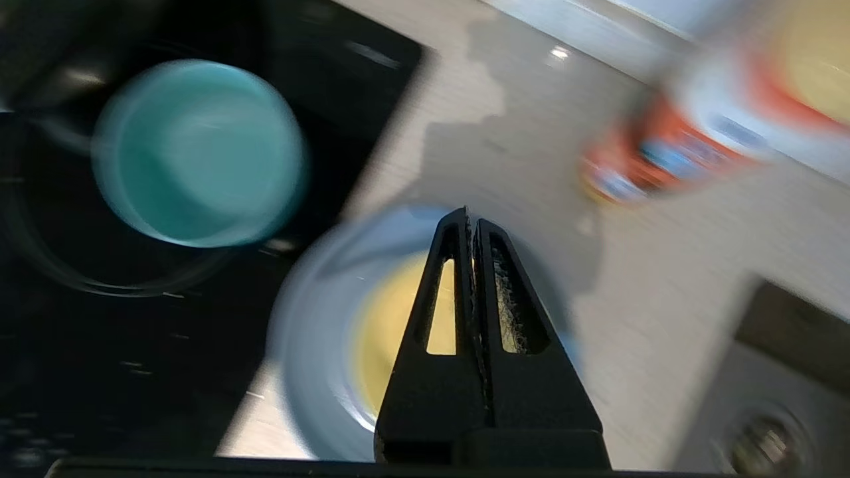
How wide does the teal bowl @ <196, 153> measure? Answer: 4.4 inches
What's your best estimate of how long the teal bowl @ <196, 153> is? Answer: 6.2 inches
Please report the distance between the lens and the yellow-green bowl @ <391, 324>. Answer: 11.4 inches
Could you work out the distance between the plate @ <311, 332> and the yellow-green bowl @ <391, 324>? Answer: 2.2 inches
